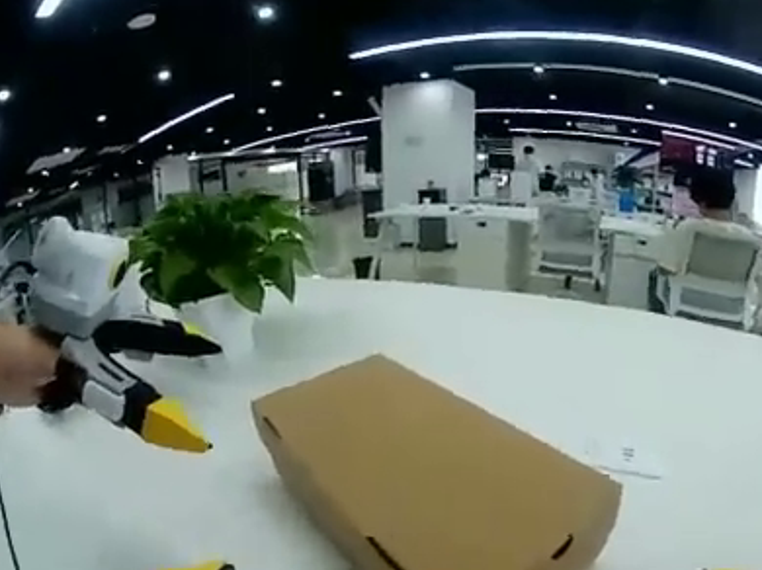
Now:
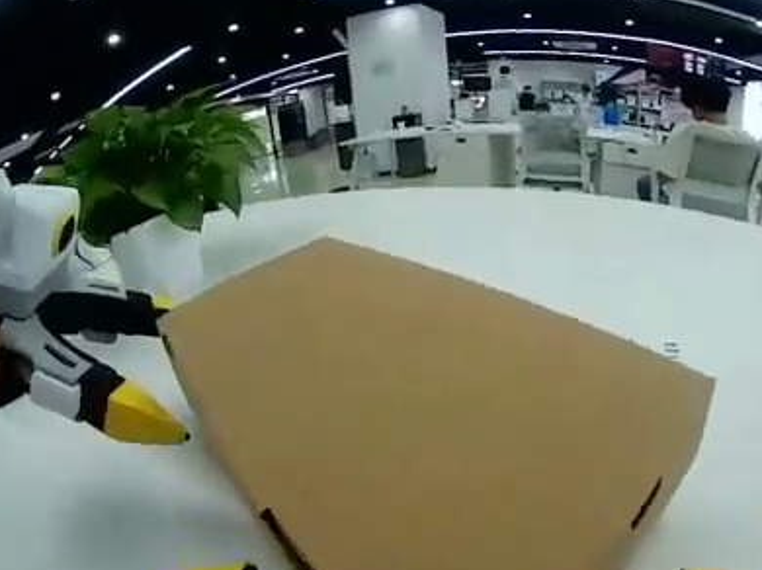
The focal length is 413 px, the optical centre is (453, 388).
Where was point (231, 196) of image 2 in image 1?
[286, 283]
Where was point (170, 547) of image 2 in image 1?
[256, 565]
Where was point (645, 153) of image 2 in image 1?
[654, 244]
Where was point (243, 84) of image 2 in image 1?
[278, 137]
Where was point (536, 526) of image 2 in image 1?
[504, 551]
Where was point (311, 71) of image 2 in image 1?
[344, 132]
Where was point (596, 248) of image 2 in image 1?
[586, 362]
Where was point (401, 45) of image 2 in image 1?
[432, 119]
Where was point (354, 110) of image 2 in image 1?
[383, 179]
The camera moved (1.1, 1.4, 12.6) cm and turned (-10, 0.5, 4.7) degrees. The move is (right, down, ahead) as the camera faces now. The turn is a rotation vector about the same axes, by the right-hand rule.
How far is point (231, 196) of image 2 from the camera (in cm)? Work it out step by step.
Match in image 1: (286, 283)
Lens distortion: too large to triangulate
Depth by eye ≈ 48.9 cm
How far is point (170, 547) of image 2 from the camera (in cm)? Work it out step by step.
Match in image 1: (256, 565)
Lens distortion: too large to triangulate
Depth by eye ≈ 18.9 cm
